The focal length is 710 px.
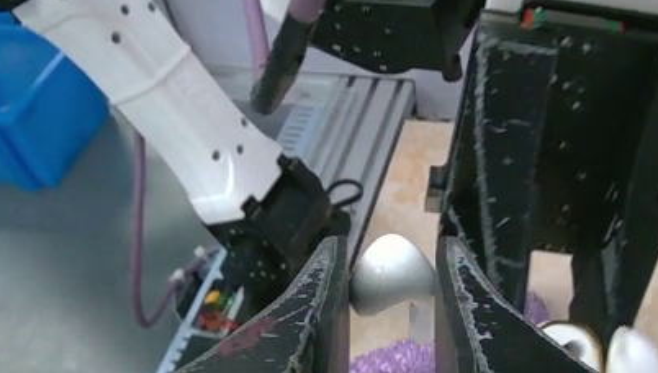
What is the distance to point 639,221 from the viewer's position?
204 mm

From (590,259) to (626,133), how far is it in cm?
4.6

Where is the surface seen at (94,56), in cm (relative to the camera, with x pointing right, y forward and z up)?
(-14.7, 46.4, 8.3)

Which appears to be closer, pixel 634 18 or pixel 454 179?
pixel 634 18

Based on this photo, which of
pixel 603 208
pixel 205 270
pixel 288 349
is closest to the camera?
pixel 288 349

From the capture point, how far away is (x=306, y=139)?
782 mm

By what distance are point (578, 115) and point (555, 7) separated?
0.035m

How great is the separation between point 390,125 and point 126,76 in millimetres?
361

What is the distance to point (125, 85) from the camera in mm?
478

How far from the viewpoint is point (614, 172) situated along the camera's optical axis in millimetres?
216

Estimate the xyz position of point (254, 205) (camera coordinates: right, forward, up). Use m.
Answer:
(-0.052, 0.524, -0.013)

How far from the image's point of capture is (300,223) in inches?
21.49

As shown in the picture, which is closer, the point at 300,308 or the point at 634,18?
the point at 300,308

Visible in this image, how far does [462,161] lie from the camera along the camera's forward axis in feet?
0.753

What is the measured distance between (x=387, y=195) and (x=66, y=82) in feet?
1.184

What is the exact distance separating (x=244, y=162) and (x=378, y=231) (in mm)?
203

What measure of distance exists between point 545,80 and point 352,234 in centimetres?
49.7

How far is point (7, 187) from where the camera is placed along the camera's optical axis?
2.677 feet

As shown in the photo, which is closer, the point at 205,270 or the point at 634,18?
the point at 634,18

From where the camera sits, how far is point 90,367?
24.96 inches

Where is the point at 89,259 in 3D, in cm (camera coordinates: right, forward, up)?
(-23.0, 72.3, -7.0)

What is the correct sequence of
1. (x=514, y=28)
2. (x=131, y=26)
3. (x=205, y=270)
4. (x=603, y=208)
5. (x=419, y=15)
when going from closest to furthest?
(x=514, y=28), (x=603, y=208), (x=419, y=15), (x=131, y=26), (x=205, y=270)

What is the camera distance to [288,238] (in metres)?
0.539
